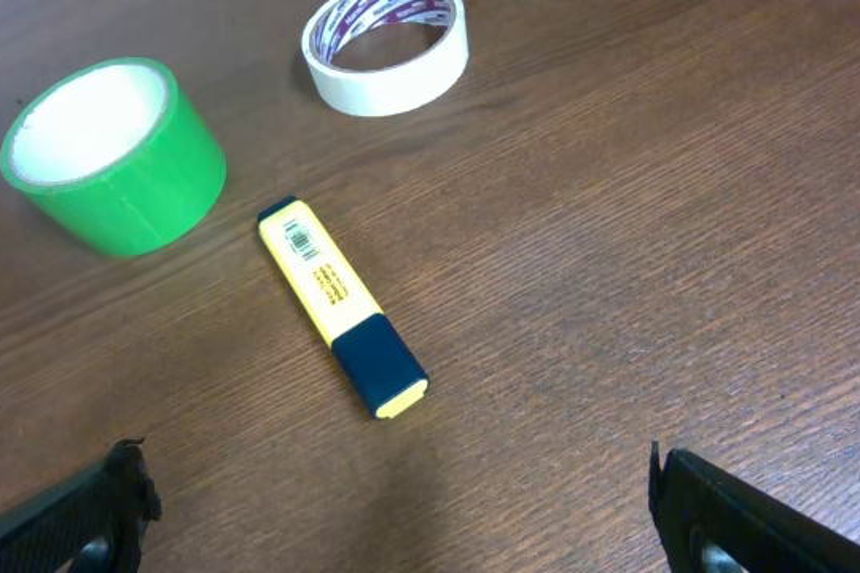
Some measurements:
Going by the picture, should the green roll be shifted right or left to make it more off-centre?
left
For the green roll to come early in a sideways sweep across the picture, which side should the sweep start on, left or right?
left
